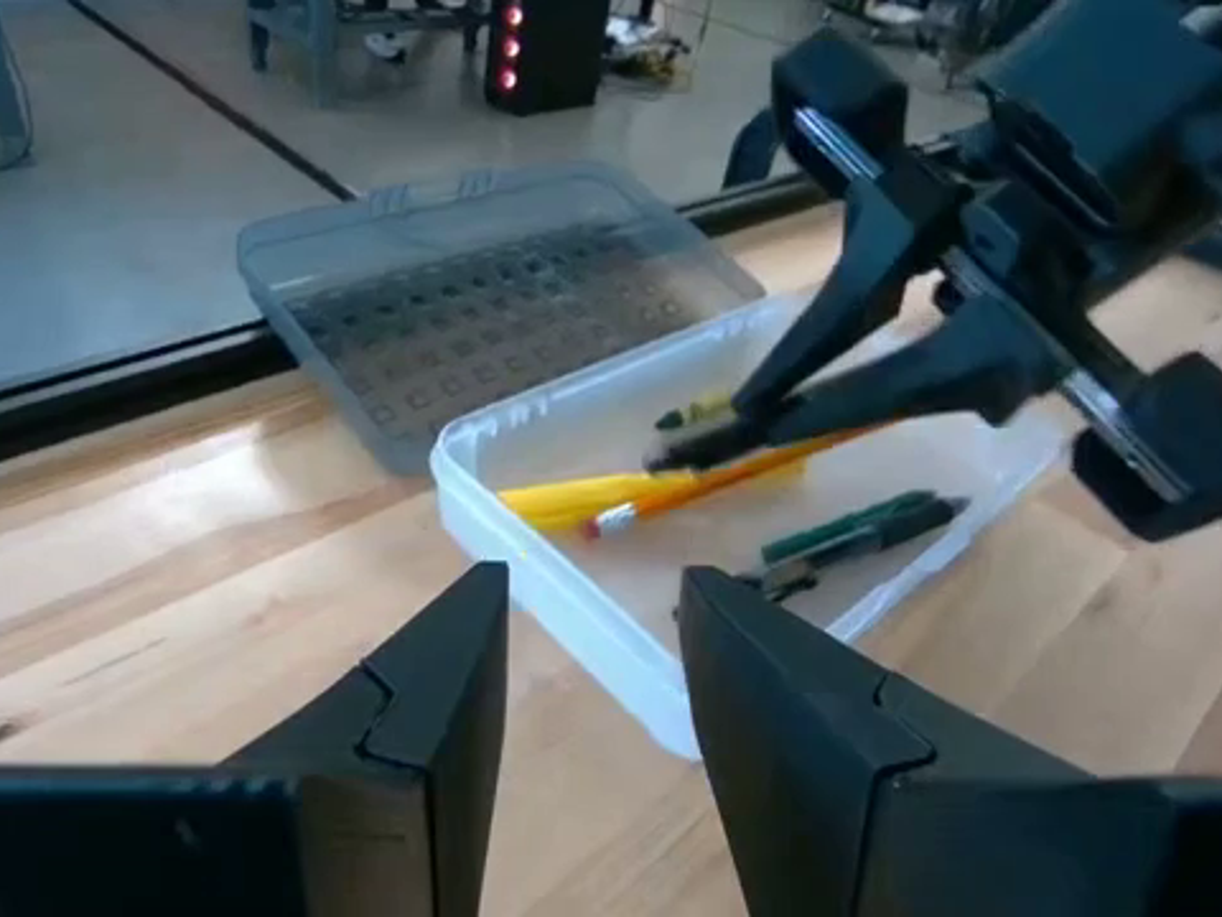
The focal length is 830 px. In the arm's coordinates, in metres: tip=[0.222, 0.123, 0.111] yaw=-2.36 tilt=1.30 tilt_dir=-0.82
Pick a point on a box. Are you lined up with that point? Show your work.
Box: at (579, 612)
Going straight down, the gripper lands: below the image
Gap right in the image ~ 0.015 m
Gap up in the image ~ 0.090 m
Image right, in the arm's axes = (cos(yaw), sin(yaw)) = (cos(-2.36), sin(-2.36)) = (-0.710, -0.704)
Image up, in the arm's axes = (-sin(yaw), cos(yaw)) = (0.704, -0.710)
Move = gap right * image right + gap up * image up = 0.015 * (-0.710, -0.704) + 0.090 * (0.704, -0.710) = (0.053, -0.074) m
Goal = tip + move = (0.222, 0.123) + (0.053, -0.074) = (0.275, 0.049) m
Distance to move = sqrt(0.053**2 + (-0.074)**2) = 0.091 m
Lined up (within 0.02 m)? 0.091 >= 0.02, so no
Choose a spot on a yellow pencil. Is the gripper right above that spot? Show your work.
Yellow pencil: at (591, 492)
Going straight down, the gripper lands: below the image
Gap right in the image ~ 0.021 m
Gap up in the image ~ 0.149 m
Image right, in the arm's axes = (cos(yaw), sin(yaw)) = (cos(-2.36), sin(-2.36)) = (-0.710, -0.704)
Image up, in the arm's axes = (-sin(yaw), cos(yaw)) = (0.704, -0.710)
Move = gap right * image right + gap up * image up = 0.021 * (-0.710, -0.704) + 0.149 * (0.704, -0.710) = (0.090, -0.121) m
Goal = tip + move = (0.222, 0.123) + (0.090, -0.121) = (0.312, 0.002) m
Distance to move = sqrt(0.090**2 + (-0.121)**2) = 0.151 m
Lined up (within 0.02 m)? 0.151 >= 0.02, so no
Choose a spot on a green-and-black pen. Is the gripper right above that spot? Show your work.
Green-and-black pen: at (859, 533)
Going straight down, the gripper lands: below the image
Gap right in the image ~ 0.121 m
Gap up in the image ~ 0.150 m
Image right, in the arm's axes = (cos(yaw), sin(yaw)) = (cos(-2.36), sin(-2.36)) = (-0.710, -0.704)
Image up, in the arm's axes = (-sin(yaw), cos(yaw)) = (0.704, -0.710)
Move = gap right * image right + gap up * image up = 0.121 * (-0.710, -0.704) + 0.150 * (0.704, -0.710) = (0.020, -0.192) m
Goal = tip + move = (0.222, 0.123) + (0.020, -0.192) = (0.242, -0.069) m
Distance to move = sqrt(0.020**2 + (-0.192)**2) = 0.193 m
Lined up (within 0.02 m)? 0.193 >= 0.02, so no
